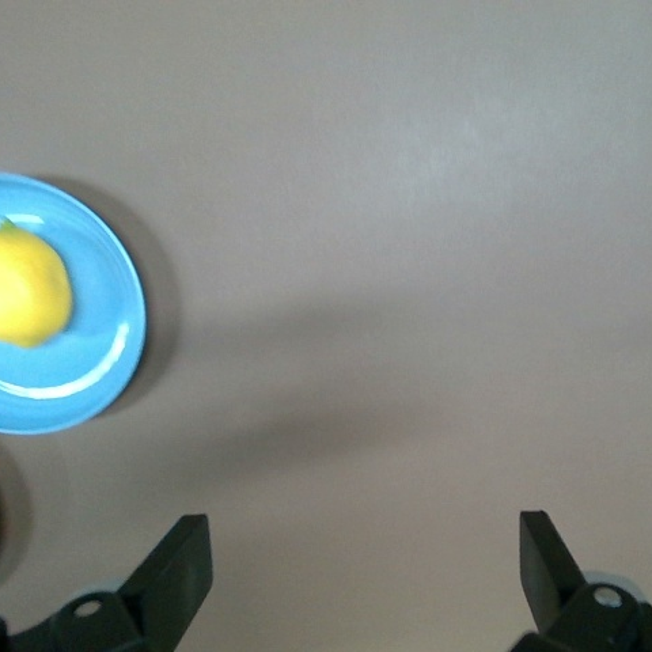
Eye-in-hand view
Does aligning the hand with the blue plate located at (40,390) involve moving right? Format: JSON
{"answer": false}

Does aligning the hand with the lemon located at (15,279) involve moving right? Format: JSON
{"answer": false}

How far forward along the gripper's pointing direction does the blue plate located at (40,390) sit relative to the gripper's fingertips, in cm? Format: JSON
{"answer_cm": 26.1}

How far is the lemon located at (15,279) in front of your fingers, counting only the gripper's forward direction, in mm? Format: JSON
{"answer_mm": 204}

